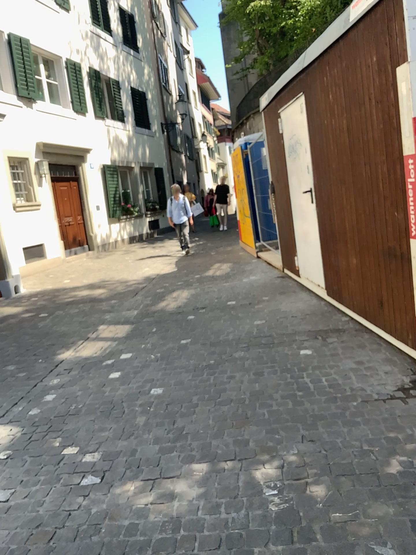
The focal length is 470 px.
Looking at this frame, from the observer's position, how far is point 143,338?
4809 millimetres

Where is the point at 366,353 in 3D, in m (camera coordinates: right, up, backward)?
(1.18, -0.58, -3.52)

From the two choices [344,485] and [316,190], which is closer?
[344,485]

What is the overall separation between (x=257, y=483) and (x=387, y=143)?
7.19 feet

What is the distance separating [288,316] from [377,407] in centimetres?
209

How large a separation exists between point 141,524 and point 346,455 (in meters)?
1.02

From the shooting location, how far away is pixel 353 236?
3.82 metres

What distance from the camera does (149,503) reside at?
2.18 metres

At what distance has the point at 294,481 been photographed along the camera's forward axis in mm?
2156

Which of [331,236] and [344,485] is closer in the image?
[344,485]

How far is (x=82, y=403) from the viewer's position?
134 inches

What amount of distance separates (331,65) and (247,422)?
9.27 feet

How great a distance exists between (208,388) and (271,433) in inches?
32.6

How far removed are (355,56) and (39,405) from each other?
134 inches

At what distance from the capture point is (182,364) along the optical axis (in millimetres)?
3898

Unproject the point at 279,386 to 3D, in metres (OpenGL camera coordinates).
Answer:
(0.48, -0.75, -3.19)

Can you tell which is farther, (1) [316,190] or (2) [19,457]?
(1) [316,190]

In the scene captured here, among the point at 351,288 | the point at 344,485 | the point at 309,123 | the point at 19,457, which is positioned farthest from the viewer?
the point at 309,123

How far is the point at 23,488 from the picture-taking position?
247 centimetres

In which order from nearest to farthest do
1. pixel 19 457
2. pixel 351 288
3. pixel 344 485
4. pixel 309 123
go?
pixel 344 485, pixel 19 457, pixel 351 288, pixel 309 123

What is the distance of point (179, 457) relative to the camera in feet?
8.24

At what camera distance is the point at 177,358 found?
160 inches

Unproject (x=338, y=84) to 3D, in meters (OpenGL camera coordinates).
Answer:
(1.00, 1.48, -3.63)
